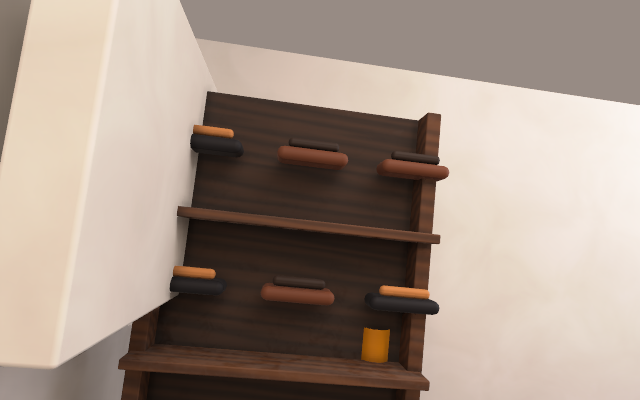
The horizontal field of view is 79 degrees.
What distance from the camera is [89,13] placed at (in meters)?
0.619

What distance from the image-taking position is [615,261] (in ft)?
6.418

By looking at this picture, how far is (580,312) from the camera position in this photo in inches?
75.30

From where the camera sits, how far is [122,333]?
1.564 metres

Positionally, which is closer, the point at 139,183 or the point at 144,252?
the point at 139,183

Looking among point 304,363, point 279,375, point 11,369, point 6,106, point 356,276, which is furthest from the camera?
point 356,276

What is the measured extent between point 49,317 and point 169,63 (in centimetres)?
60.3

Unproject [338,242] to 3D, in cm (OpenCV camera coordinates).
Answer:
(6.4, 14.7, 135.3)

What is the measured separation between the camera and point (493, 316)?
1.864m

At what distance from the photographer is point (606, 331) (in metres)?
1.918

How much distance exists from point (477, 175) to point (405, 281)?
0.834m

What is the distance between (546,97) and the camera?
1996 millimetres

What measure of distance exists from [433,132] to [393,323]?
668mm

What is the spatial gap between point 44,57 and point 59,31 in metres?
0.047

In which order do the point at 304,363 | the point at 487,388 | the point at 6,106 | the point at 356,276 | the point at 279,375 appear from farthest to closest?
the point at 487,388
the point at 356,276
the point at 304,363
the point at 279,375
the point at 6,106

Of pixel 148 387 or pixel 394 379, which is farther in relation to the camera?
pixel 148 387

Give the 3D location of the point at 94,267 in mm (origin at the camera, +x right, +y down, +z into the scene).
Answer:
(-377, 113, 656)

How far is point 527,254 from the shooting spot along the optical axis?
75.19 inches

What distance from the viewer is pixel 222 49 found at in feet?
6.029

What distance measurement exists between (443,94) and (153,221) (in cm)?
153.2

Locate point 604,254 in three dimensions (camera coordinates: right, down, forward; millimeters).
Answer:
(1418, 272, 1953)

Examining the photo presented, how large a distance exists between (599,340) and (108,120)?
2278 millimetres
